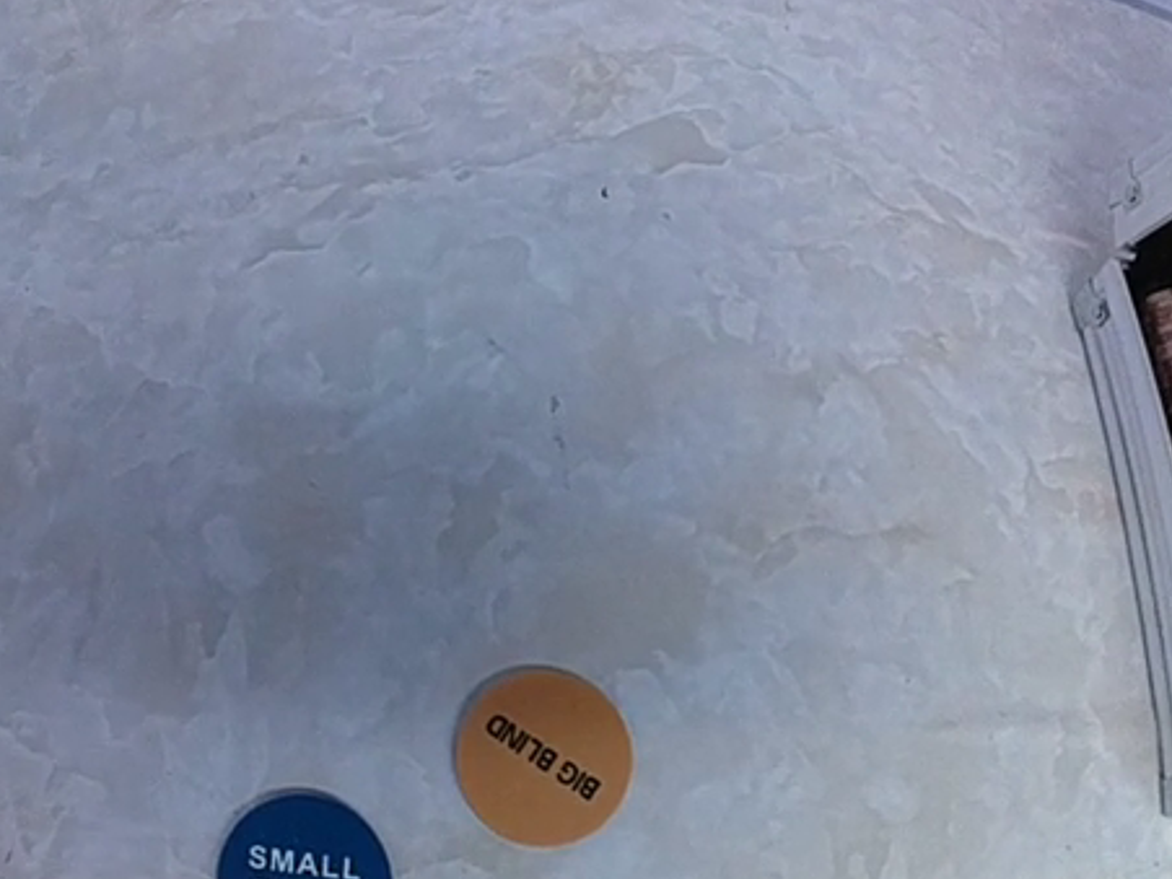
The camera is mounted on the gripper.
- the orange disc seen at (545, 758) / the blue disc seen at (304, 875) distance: 7.4 centimetres.
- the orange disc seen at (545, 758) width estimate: 4.8 centimetres.
